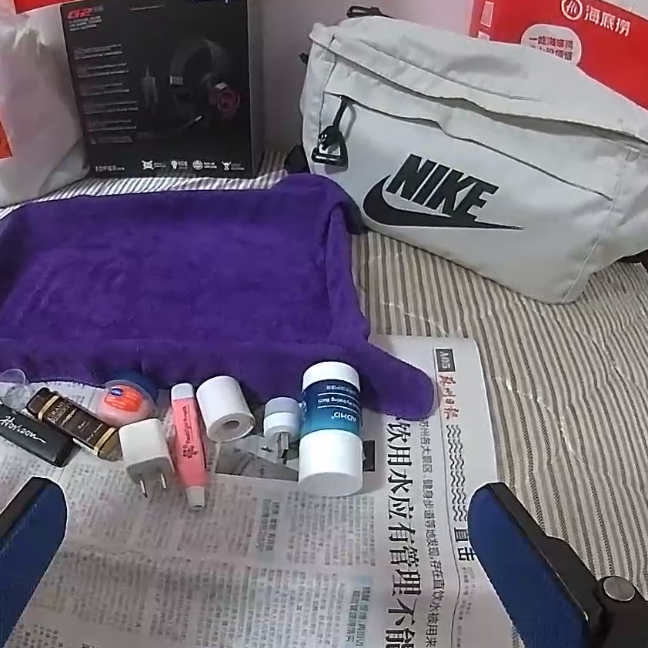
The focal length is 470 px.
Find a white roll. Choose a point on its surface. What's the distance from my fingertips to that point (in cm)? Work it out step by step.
Where the fingertips would meet: at (272, 477), depth ≈ 12.9 cm
White roll: at (222, 402), depth ≈ 28.3 cm
Ahead = object depth − fingertip depth = 28.3 − 12.9 = 15.4 cm
Right of the fingertips ≈ -2.9 cm
Down from the fingertips ≈ -0.3 cm
Straight-line distance = √(ahead² + right² + down²) = √(15.4² + (-2.9)² + (-0.3)²) = 15.7 cm
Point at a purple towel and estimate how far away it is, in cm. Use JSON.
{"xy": [179, 287], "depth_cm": 39.1}
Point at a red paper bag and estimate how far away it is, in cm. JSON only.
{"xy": [615, 44], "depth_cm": 32.2}
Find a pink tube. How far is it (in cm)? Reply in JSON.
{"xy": [188, 429], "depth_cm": 28.7}
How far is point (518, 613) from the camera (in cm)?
7.6
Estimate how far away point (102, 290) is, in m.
0.391
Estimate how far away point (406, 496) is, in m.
0.263
